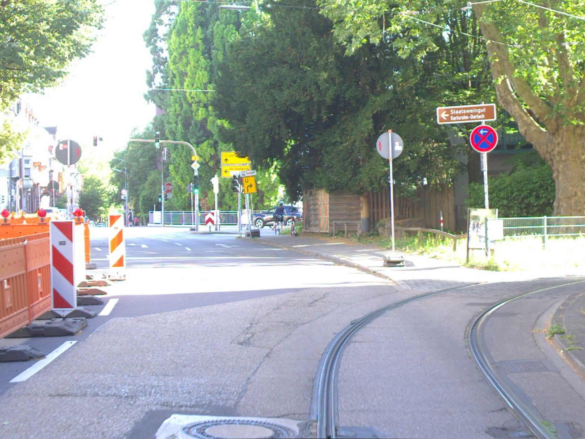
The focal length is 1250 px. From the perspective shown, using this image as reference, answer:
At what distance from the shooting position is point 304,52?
44.9 meters

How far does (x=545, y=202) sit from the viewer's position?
40.7 metres

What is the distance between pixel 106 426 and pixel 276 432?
3.89 feet

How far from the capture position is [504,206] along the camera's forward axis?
1612 inches

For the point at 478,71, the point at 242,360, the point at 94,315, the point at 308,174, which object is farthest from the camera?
the point at 308,174

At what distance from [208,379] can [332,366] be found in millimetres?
1393

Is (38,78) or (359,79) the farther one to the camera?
(38,78)

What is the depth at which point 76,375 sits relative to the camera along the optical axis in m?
11.2

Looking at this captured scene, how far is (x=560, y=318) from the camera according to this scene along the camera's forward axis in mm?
16409

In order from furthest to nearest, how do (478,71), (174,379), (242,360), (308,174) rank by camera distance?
(308,174), (478,71), (242,360), (174,379)

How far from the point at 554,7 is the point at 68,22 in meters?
17.7

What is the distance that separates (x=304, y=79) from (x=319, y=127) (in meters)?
5.43

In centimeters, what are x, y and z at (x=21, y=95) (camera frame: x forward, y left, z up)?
(5940, 1282, 583)

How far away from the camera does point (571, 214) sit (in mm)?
38085

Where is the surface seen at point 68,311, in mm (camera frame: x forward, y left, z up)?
(14621, 2611, -1065)

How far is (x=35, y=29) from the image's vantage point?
4744 cm

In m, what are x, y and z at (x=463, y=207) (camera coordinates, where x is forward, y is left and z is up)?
(45.67, -6.24, 0.44)

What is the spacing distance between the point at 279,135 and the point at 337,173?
12.0 feet

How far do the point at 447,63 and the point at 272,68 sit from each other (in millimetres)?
6994

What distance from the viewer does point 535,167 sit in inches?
1816

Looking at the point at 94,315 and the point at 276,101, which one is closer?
the point at 94,315

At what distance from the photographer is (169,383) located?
1080 centimetres
